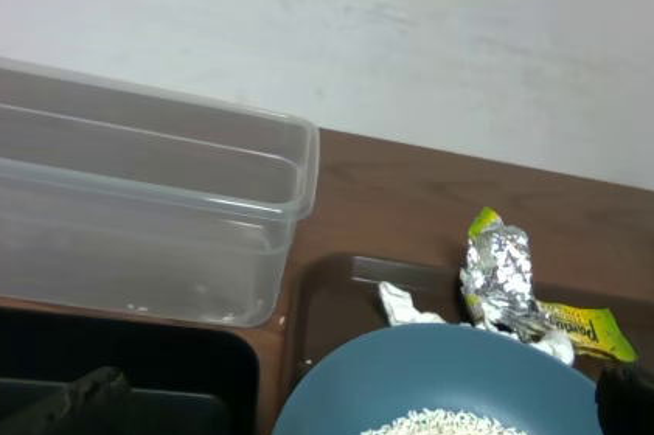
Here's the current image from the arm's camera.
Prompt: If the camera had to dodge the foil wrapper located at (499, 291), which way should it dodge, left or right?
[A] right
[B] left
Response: [B] left

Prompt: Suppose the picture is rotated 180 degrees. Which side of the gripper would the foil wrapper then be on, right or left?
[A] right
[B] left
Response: [B] left

